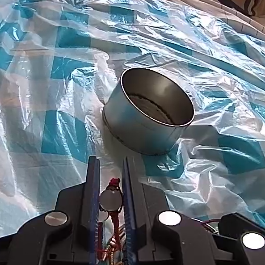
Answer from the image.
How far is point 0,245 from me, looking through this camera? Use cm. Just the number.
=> 7.1
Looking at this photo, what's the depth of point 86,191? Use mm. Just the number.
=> 97
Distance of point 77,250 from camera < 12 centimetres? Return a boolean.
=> true
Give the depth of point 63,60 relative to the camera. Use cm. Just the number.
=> 35.2
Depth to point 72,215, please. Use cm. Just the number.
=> 8.4
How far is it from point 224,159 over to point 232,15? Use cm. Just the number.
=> 69.4
